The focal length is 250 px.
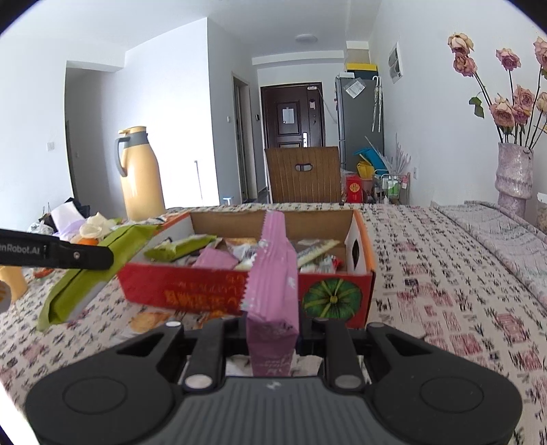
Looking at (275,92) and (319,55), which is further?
(275,92)

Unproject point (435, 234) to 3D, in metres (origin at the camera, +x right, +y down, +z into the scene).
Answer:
(0.354, -0.029, 0.479)

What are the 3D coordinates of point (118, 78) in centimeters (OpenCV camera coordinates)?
(-219.3, -236.5, 247.2)

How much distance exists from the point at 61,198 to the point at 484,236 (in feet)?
10.369

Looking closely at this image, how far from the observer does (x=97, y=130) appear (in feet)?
9.268

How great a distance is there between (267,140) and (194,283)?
15.961ft

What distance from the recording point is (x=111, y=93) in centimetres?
257.3

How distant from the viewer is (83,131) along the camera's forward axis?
2.855 meters

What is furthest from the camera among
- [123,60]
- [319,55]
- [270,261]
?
[319,55]

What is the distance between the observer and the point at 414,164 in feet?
5.615

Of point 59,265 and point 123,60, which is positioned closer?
point 59,265

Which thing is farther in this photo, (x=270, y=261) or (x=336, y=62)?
(x=336, y=62)

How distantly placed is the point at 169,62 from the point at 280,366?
3.472m

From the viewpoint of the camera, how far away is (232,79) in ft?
10.008

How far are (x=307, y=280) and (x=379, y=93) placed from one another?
3.172 metres

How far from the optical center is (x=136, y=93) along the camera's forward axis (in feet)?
8.316

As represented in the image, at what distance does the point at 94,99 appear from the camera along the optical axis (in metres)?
2.626

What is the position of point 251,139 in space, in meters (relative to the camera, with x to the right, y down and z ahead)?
(-0.391, -1.785, 3.953)

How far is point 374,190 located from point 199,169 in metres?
1.975

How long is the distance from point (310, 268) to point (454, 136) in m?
1.301

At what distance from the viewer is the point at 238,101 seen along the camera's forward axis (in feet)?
11.390

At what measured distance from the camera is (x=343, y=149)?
288.7 centimetres

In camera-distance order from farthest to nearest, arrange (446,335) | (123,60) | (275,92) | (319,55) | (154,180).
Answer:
(275,92), (319,55), (123,60), (154,180), (446,335)
